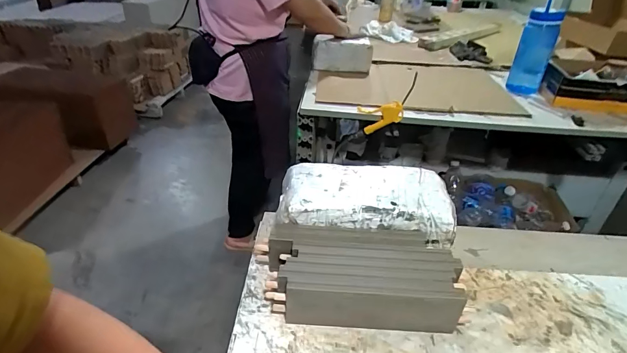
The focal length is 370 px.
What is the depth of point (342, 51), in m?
1.284
